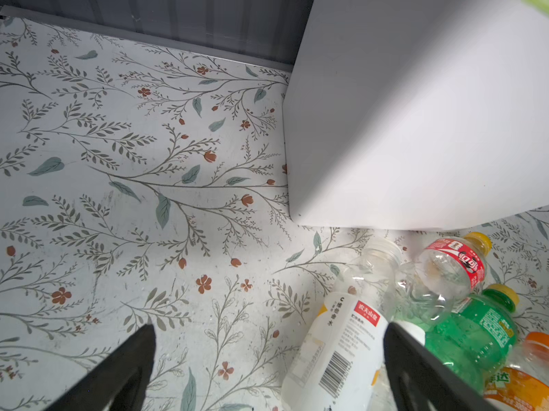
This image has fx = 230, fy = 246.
In camera coordinates, the surface at (322, 48) has a depth of 217 millimetres.
From where the picture was taken, the surface at (341, 307) is about 217 millimetres away.
The surface at (181, 355) lies at roughly 216 millimetres from the camera.
In camera coordinates, the surface at (365, 193) has a depth of 213 millimetres.
The direct distance between the surface at (322, 48) and the surface at (126, 181) works out to 248 millimetres.
Between the surface at (268, 175) and the surface at (126, 181), the object deeper in the scene is the surface at (268, 175).
The range from the camera to the surface at (59, 250) is 222 millimetres.
